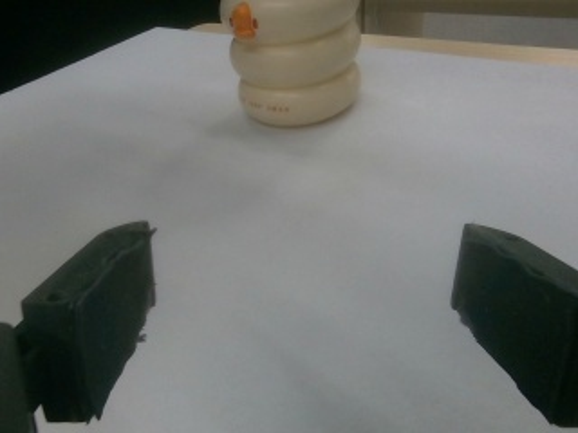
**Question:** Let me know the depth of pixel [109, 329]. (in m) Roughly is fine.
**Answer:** about 0.07 meters

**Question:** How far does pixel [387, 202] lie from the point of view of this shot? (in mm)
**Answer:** about 239 millimeters

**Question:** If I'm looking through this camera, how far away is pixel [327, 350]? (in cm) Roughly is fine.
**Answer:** about 17 centimeters

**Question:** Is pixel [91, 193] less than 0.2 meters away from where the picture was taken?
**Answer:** nope

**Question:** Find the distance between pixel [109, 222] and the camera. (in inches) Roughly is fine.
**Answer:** about 10 inches

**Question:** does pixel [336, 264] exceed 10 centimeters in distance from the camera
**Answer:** yep

